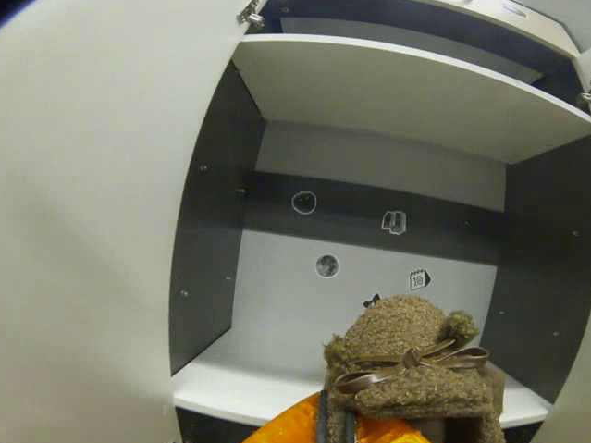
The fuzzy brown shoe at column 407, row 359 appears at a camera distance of 10.8 cm.
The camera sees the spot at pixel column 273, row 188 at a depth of 51.7 cm.
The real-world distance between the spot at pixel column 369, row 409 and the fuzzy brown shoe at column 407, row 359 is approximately 3.1 cm.
